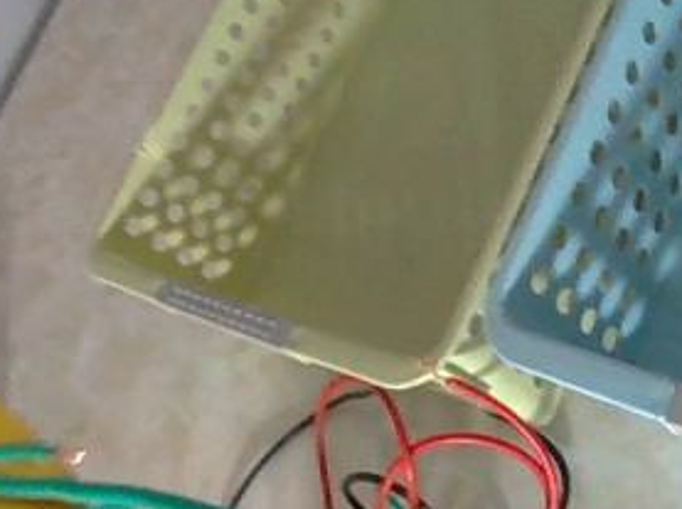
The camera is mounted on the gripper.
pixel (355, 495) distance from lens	38.7 cm
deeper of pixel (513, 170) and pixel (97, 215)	Pixel (97, 215)
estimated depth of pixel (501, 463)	35.3 cm
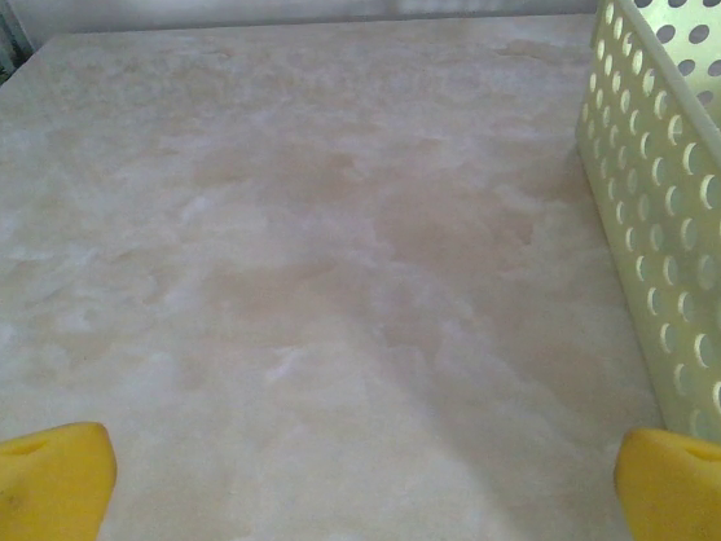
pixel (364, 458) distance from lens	16.3 cm
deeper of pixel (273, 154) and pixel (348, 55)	Pixel (348, 55)
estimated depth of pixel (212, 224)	24.2 cm
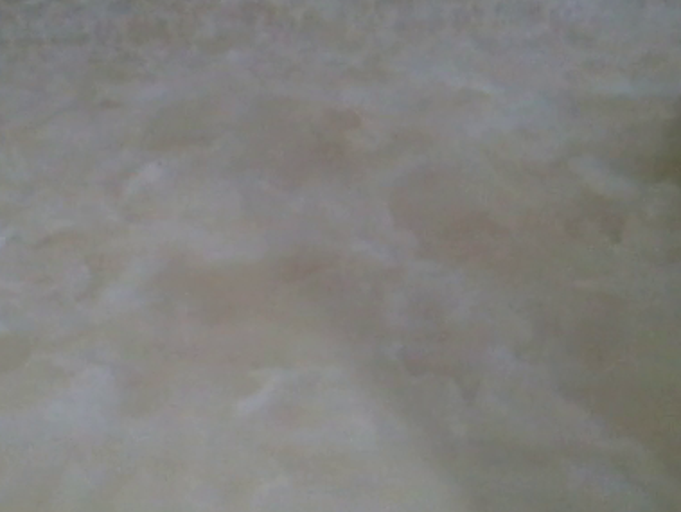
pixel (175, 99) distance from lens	28.9 cm
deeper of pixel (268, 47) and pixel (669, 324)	Pixel (268, 47)
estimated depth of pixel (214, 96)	29.0 cm
